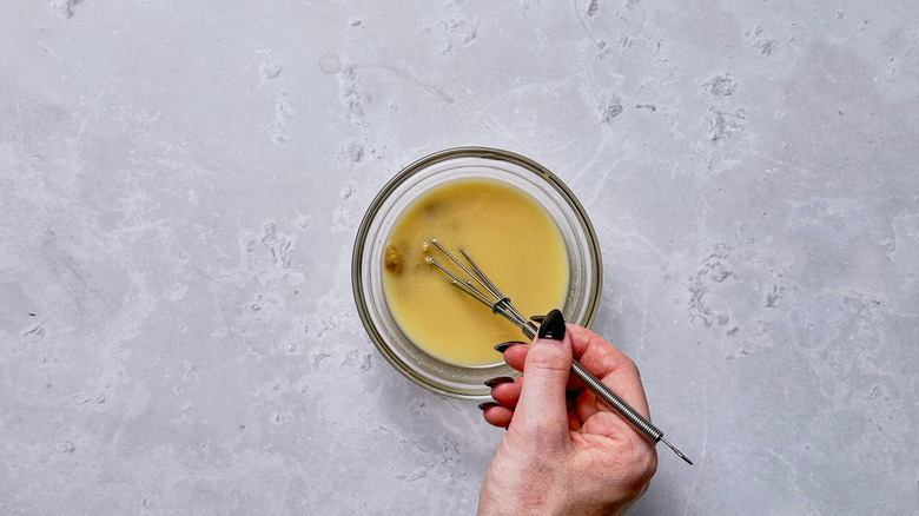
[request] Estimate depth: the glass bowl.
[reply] 0.542 m
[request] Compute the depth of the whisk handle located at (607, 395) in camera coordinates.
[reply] 0.480 m
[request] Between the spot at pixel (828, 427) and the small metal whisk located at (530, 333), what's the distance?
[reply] 0.182 m
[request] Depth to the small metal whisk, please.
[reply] 0.498 m
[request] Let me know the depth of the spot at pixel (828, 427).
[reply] 0.566 m
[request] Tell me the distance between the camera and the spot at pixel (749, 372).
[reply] 0.567 m
